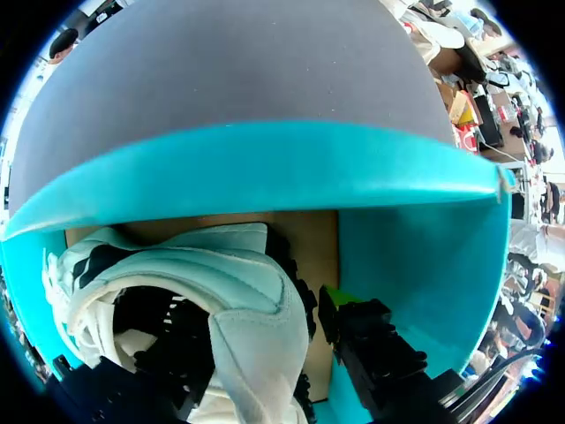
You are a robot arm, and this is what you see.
> Depth of pixel column 257, row 103 from the viewer? Tell me briefly.
Pixel column 257, row 103 sits about 150 millimetres away.
> Does the camera see pixel column 161, row 104 from a shorter distance than pixel column 312, row 365? Write 1 for yes and 0 for no.
1
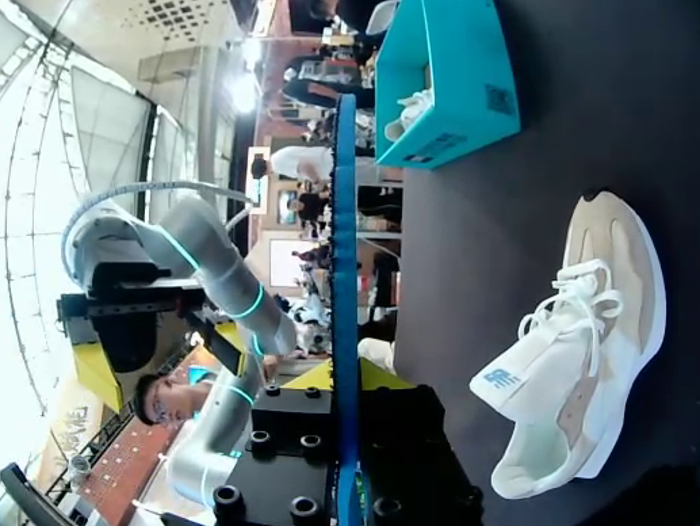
> Depth of pixel column 123, row 148 from the viewer? Tell me briefly.
Pixel column 123, row 148 sits about 3726 millimetres away.
> Does the camera see pixel column 252, row 223 from a shorter distance than pixel column 397, row 260? Write 1 for yes and 0 for no.
0
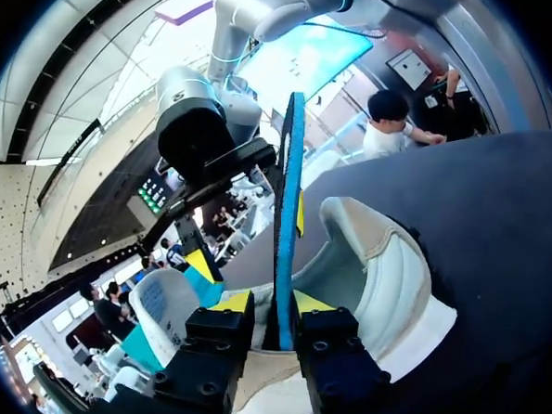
> Depth of pixel column 222, row 293 from the viewer? Tell me briefly.
Pixel column 222, row 293 sits about 595 millimetres away.
> Does the camera see pixel column 324, row 260 from a shorter distance than pixel column 318, row 73? Write 1 for yes and 0 for no.
1
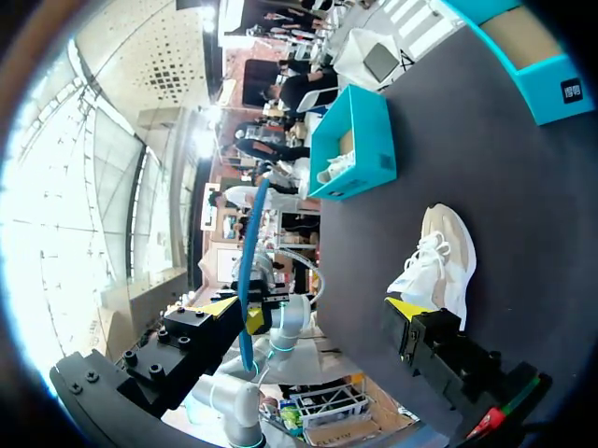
> Depth of pixel column 260, row 124 from the viewer? Tell me briefly.
Pixel column 260, row 124 sits about 5007 millimetres away.
> Does the camera see pixel column 419, row 115 from a shorter distance than pixel column 186, row 336? Write 1 for yes and 0 for no.
0
